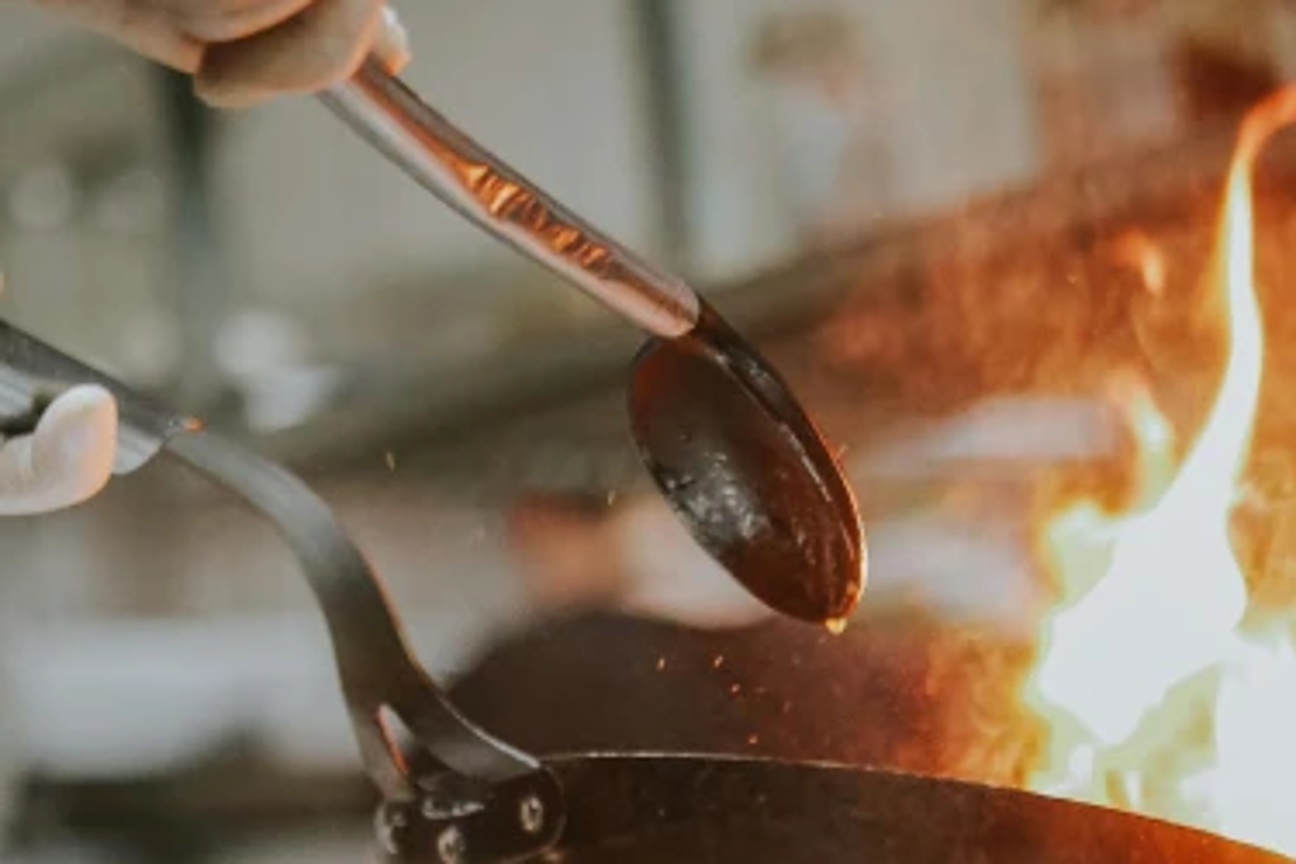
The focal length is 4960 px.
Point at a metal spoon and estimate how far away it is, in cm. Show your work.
Location: (675, 378)
Opposite edges: (371, 60), (862, 592)
Size in pixels = sqrt((862 - 371)^2 + (592 - 60)^2) = 724 px
Physical size: about 20.6 cm
Distance from the camera = focal length * physical size / size in pixels = 4960 * 20.6 / 724 = 141.1 cm
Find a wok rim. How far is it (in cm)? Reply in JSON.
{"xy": [1021, 796], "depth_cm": 127.7}
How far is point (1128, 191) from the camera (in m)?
1.976
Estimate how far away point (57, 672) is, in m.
3.410
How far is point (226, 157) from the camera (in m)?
3.374
